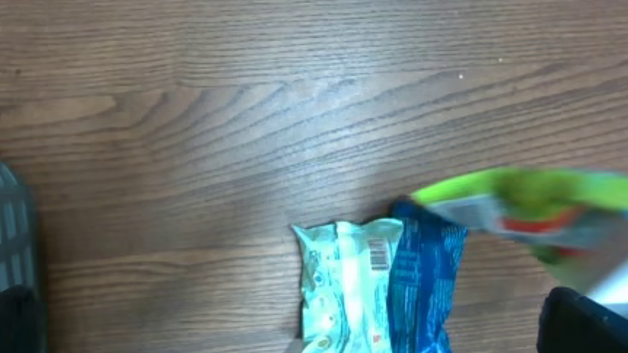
- sideways move to the teal packet at (347,251): right 5 centimeters
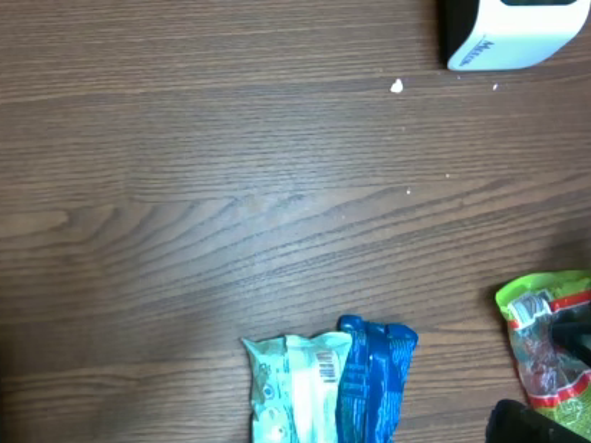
- sideways move to the blue packet at (370,394): right 10 centimeters
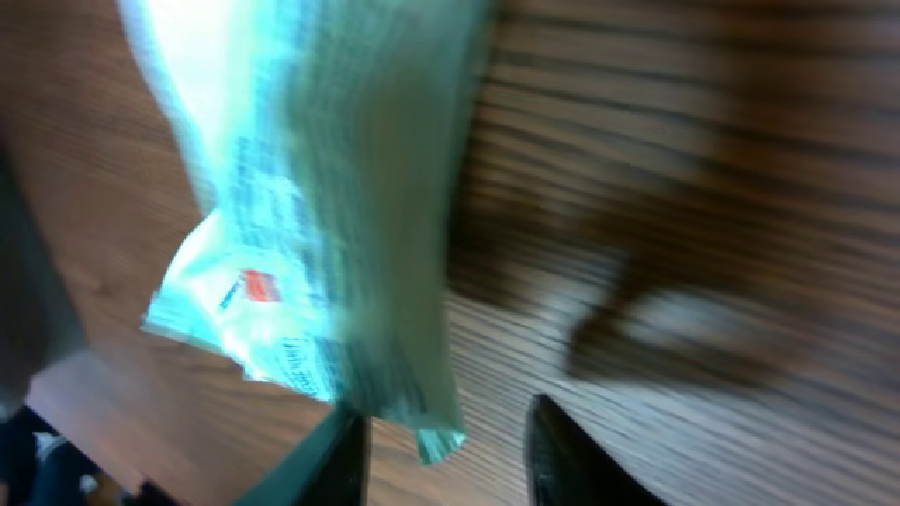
- sideways move to the teal packet at (314,90): left 2 centimeters
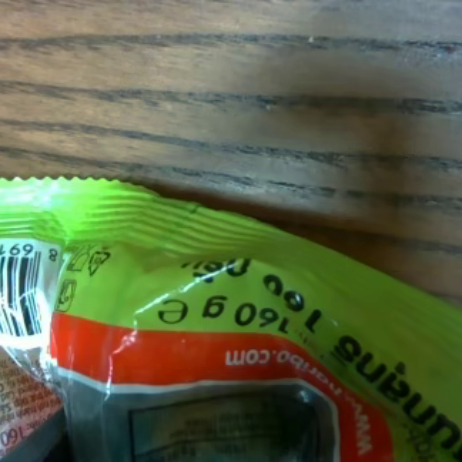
- sideways move to the packet at (278,385): right 1 centimeter
